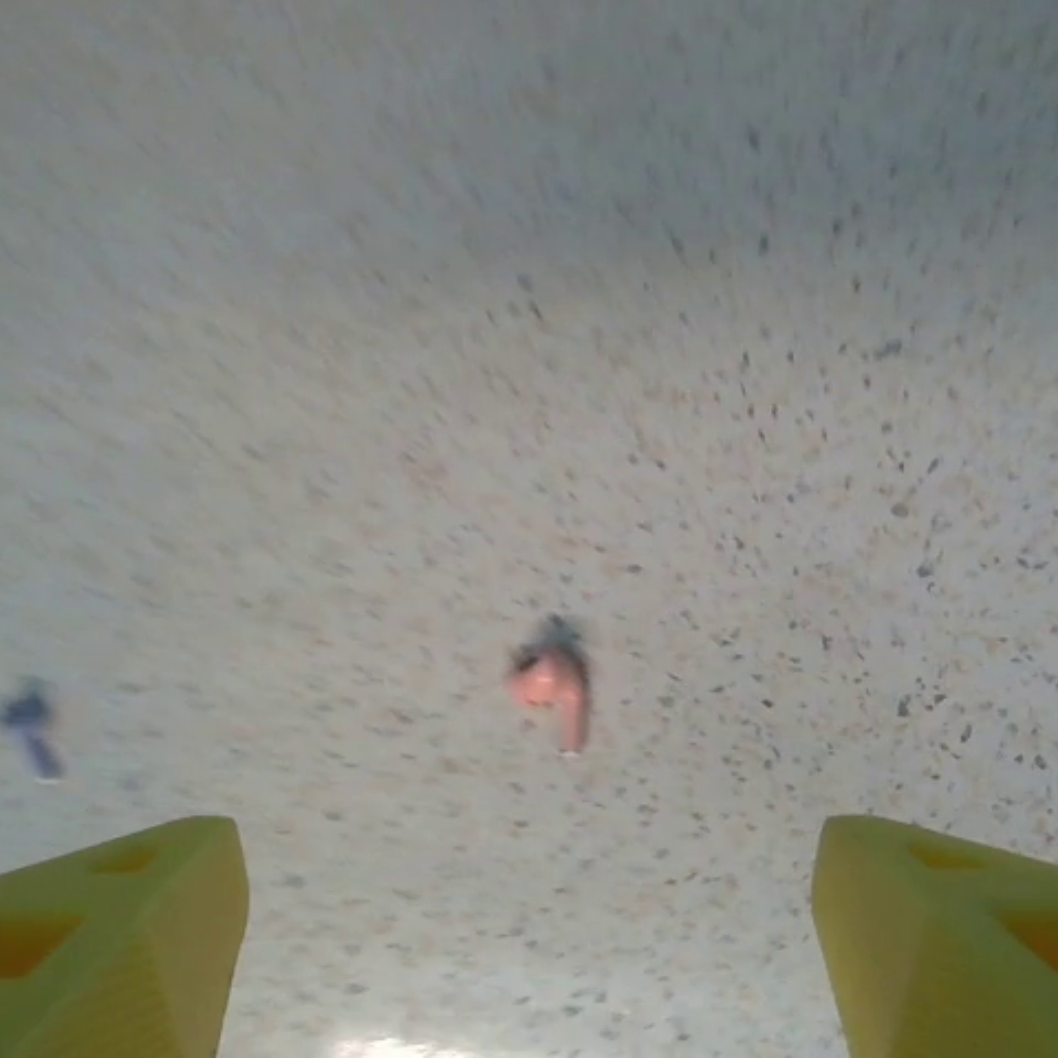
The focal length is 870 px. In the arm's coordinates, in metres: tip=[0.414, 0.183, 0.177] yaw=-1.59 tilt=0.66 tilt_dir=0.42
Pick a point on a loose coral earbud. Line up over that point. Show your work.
Loose coral earbud: at (556, 684)
Going straight down, the gripper lands at: (703, 726)
Offset right in the image ≈ -0.039 m
Offset up in the image ≈ 0.012 m
Image right, in the arm's axes = (cos(yaw), sin(yaw)) = (cos(-1.59), sin(-1.59)) = (-0.019, -1.000)
Image up, in the arm's axes = (-sin(yaw), cos(yaw)) = (1.000, -0.019)
Move = offset right × image right + offset up × image up = -0.039 × (-0.019, -1.000) + 0.012 × (1.000, -0.019) = (0.013, 0.039) m
Target = tip + move = (0.414, 0.183) + (0.013, 0.039) = (0.427, 0.222) m
Length of the move = √(0.013² + 0.039²) = 0.041 m
Lined up before moving (within 0.02 m)? 0.041 ≥ 0.02, so no
